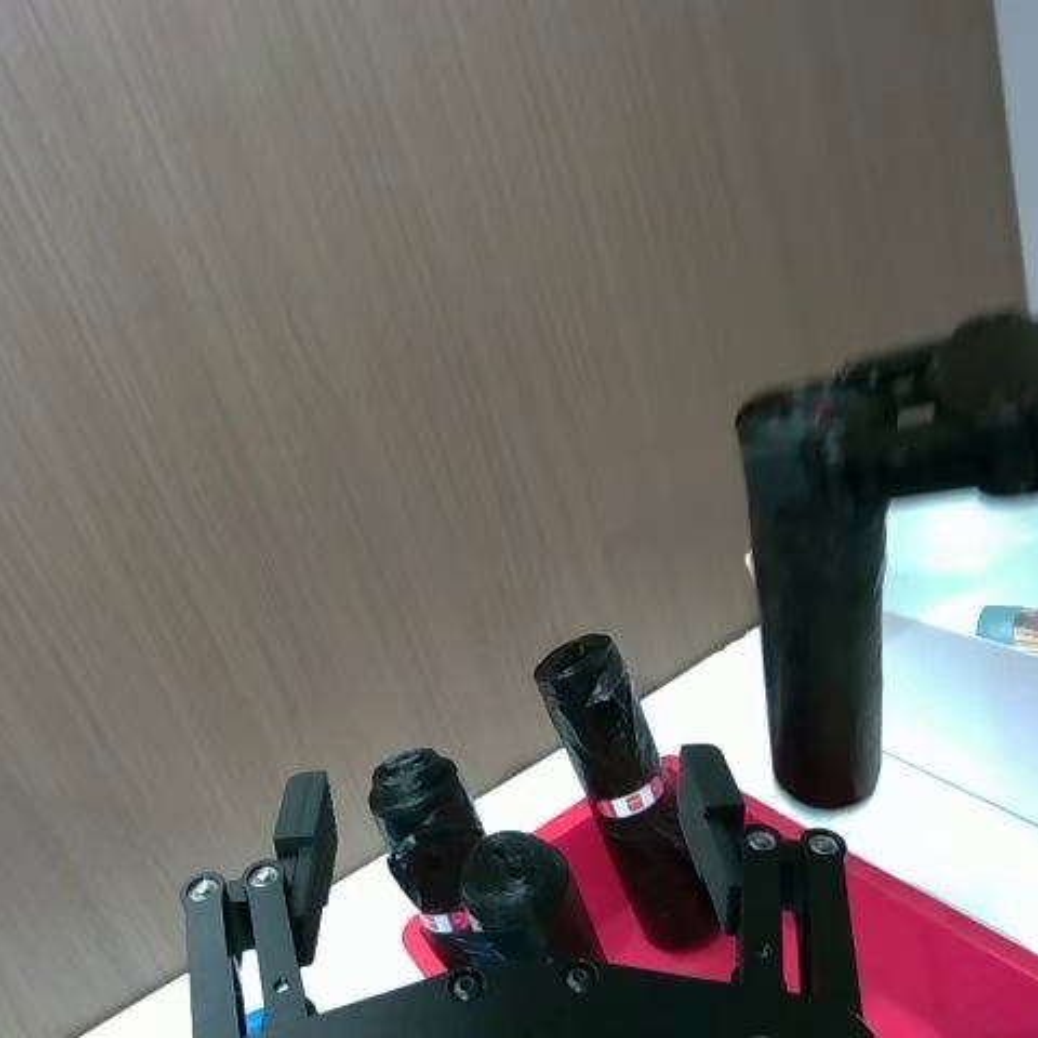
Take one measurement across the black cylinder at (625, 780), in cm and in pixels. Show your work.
Physical span: about 16.2 cm
Opposite edges: (567, 642), (694, 943)
Apparent span = sqrt((694 - 567)^2 + (943 - 642)^2) = 327 px
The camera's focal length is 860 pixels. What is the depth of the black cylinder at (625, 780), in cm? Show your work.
Distance from the camera = focal length * physical span / apparent span = 860 * 16.2 / 327 = 42.6 cm
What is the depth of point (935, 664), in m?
0.437
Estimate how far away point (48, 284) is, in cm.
45.5
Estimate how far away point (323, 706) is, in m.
0.550
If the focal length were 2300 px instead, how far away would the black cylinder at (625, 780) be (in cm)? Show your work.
Distance from the camera = focal length * physical span / apparent span = 2300 * 16.2 / 327 = 113.9 cm
